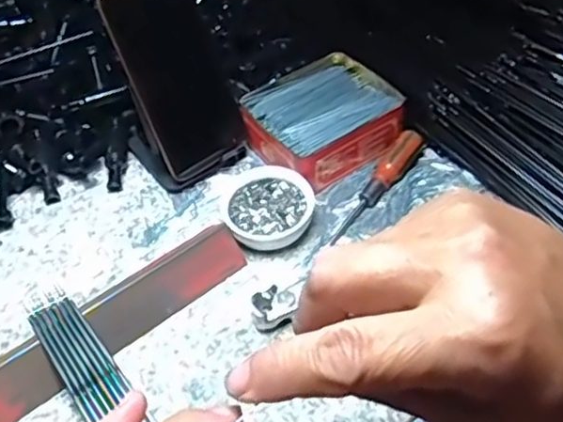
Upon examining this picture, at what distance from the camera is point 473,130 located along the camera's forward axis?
1.819 ft

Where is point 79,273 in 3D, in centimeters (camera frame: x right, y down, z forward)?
(-15.7, 4.5, 52.0)

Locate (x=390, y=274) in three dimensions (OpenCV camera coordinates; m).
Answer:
(0.032, 0.018, 0.197)

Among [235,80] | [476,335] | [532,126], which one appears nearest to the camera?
[476,335]

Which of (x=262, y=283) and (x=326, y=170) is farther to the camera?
(x=326, y=170)

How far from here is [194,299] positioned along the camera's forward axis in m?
0.50

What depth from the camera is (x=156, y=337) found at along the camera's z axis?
47.8 centimetres

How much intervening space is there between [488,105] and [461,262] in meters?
0.41

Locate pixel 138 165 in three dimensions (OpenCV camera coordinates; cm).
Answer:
(-13.1, -4.3, 59.4)

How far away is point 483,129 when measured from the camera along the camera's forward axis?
0.55 meters

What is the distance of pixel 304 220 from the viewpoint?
516 millimetres

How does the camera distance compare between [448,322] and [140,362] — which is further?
[140,362]

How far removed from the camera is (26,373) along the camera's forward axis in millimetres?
455

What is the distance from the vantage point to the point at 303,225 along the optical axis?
51.2 centimetres

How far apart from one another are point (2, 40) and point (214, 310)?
327 mm

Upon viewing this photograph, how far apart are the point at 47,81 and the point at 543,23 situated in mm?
457

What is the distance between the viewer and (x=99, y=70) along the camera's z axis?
1.978 ft

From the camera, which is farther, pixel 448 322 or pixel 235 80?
pixel 235 80

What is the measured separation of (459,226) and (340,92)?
0.41 metres

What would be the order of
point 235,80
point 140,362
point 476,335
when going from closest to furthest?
point 476,335 < point 140,362 < point 235,80

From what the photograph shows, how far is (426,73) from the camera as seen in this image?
0.59 m

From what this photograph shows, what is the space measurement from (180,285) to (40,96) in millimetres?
230

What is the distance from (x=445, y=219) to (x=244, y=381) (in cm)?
7.9
